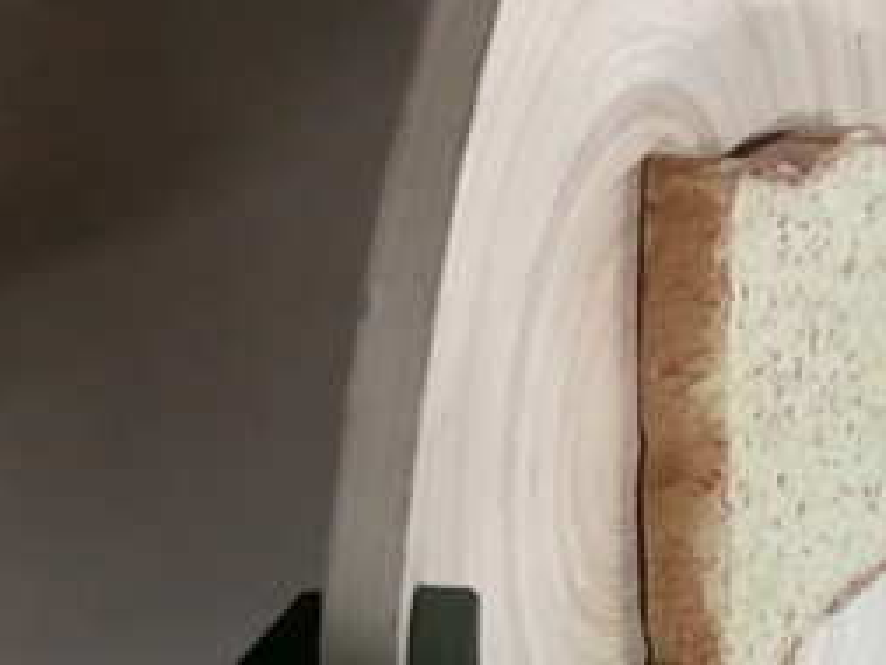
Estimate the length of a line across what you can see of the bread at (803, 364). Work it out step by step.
True span ≈ 10.7 cm
Edge pixels: (803, 134), (803, 638)
Apparent span = 638 - 134 = 504 px
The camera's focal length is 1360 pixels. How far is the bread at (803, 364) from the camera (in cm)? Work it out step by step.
Depth = focal length × true span / apparent span = 1360 × 10.7 / 504 = 28.9 cm
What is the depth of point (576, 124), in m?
0.22
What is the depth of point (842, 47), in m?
0.31
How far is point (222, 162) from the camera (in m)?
0.29
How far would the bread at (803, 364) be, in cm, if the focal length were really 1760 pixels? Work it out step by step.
Depth = focal length × true span / apparent span = 1760 × 10.7 / 504 = 37.4 cm
